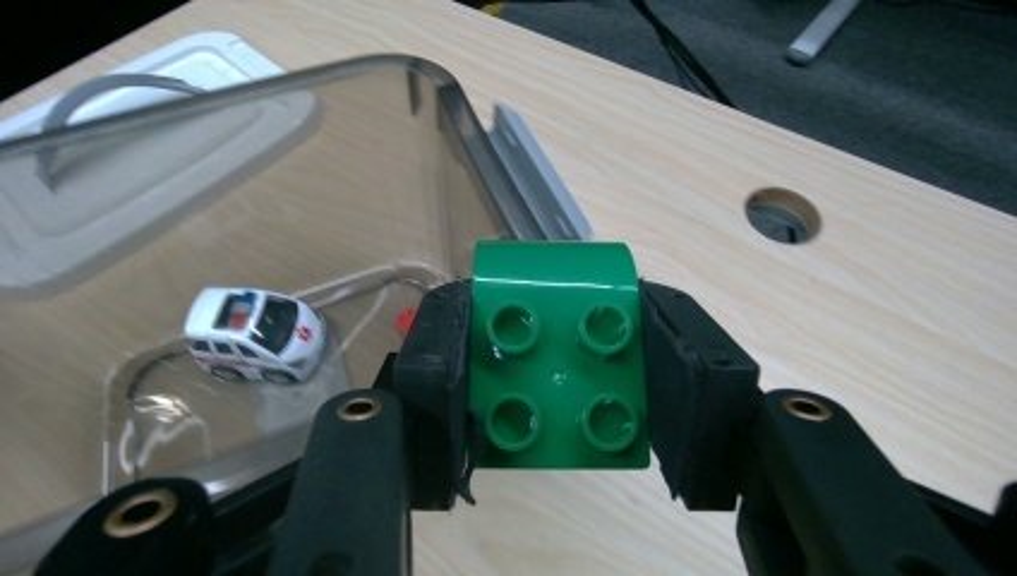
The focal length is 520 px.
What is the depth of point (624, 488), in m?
0.26
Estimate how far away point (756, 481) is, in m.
0.07
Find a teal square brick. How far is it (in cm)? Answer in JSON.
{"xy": [555, 322], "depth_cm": 9.6}
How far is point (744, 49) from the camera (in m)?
1.50
